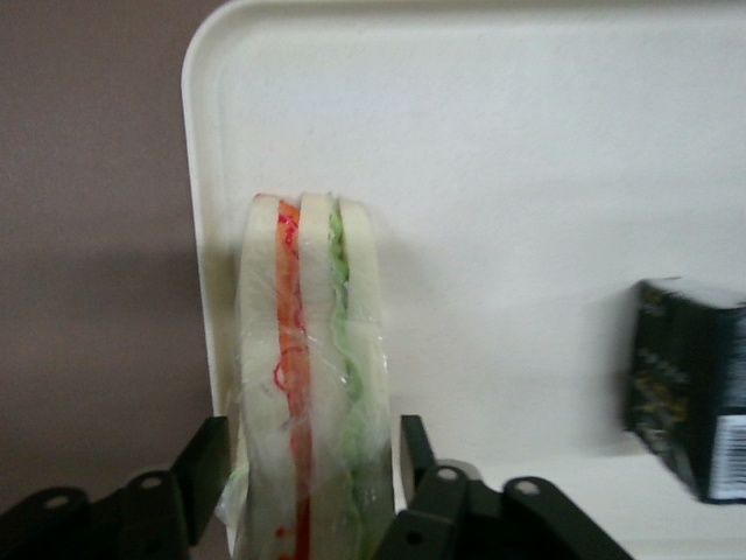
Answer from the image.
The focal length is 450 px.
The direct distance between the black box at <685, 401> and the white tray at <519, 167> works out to 11.1 cm.
